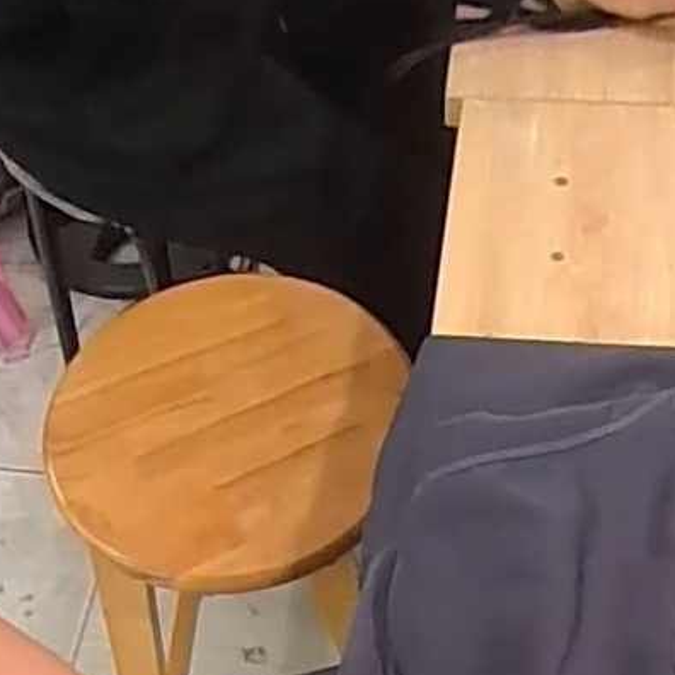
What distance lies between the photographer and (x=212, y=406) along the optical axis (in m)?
0.82

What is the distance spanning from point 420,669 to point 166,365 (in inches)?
17.33

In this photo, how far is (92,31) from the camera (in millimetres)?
905

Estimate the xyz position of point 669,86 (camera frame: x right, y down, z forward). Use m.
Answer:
(0.226, -0.169, 0.751)

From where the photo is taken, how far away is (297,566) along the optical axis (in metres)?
0.73

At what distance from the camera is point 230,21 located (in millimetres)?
890

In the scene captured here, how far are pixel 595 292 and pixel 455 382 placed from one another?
10.3 centimetres

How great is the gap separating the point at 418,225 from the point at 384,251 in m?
0.04

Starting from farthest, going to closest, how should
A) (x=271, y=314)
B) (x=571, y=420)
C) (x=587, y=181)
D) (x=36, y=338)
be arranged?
(x=36, y=338), (x=271, y=314), (x=587, y=181), (x=571, y=420)

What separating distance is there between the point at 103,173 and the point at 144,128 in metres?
0.06

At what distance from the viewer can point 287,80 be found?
36.37 inches

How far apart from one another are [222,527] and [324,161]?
0.36 metres

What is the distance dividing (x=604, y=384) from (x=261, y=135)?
472 millimetres

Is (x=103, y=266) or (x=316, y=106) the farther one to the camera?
(x=103, y=266)

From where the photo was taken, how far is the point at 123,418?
0.82 meters

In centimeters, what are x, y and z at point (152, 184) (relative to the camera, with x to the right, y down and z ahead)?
(-16.3, -13.2, 97.7)

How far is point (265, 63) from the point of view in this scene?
0.92 meters

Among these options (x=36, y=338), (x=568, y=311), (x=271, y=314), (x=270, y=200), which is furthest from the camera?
(x=36, y=338)

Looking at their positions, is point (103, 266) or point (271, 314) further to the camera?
point (103, 266)

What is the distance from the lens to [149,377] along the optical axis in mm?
852

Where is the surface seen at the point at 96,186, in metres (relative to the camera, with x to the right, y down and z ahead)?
(-0.216, -0.132, 0.992)

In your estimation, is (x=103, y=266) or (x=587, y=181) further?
(x=103, y=266)

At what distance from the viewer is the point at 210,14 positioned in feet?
2.90
